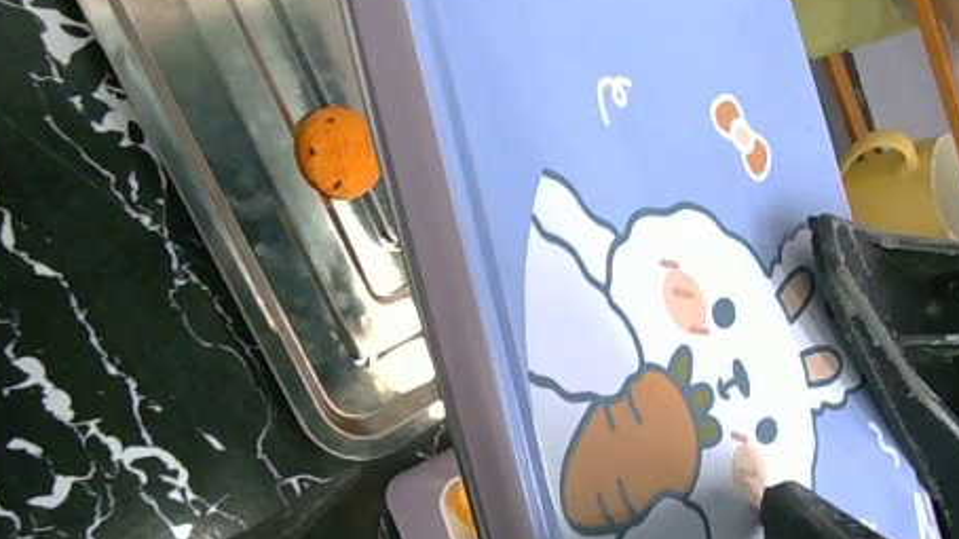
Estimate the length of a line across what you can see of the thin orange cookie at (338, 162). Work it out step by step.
Real size ≈ 4.3 cm
Opposite edges: (325, 109), (347, 197)
Size in pixels = √((347 - 325)² + (197 - 109)²) = 91 px
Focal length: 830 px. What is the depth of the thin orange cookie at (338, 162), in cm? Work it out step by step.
Distance from the camera = focal length × real size / size in pixels = 830 × 4.3 / 91 = 39.2 cm
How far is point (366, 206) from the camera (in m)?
0.41
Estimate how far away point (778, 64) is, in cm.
17.8
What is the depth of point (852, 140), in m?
0.67
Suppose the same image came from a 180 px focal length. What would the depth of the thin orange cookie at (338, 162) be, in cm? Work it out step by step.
Distance from the camera = focal length × real size / size in pixels = 180 × 4.3 / 91 = 8.5 cm
